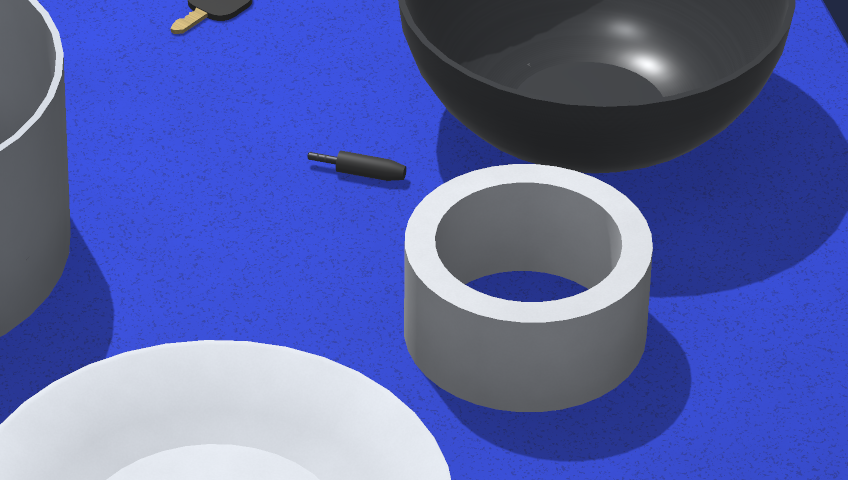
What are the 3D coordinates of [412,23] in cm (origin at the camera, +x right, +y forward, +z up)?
(-0.5, 142.2, 9.3)

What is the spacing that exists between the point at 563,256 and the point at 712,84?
0.095m

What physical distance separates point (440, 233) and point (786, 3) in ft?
0.651

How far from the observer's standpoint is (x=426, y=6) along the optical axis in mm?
1482

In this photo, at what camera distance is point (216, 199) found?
1.442 m

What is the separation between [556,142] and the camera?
4.593ft

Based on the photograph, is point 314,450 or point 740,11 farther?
point 740,11

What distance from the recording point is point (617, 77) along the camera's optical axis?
4.941ft

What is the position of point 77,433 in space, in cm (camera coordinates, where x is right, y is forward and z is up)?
(-13.6, 130.8, -7.6)

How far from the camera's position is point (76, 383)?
1.317 m

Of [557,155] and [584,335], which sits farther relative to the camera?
[557,155]

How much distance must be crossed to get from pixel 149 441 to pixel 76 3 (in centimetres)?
30.9

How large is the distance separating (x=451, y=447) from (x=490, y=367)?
36 mm

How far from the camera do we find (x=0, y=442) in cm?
129.0

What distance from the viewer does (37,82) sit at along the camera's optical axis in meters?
1.414

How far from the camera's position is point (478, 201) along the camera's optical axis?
137.6 cm

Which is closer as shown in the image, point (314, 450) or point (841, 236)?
point (314, 450)
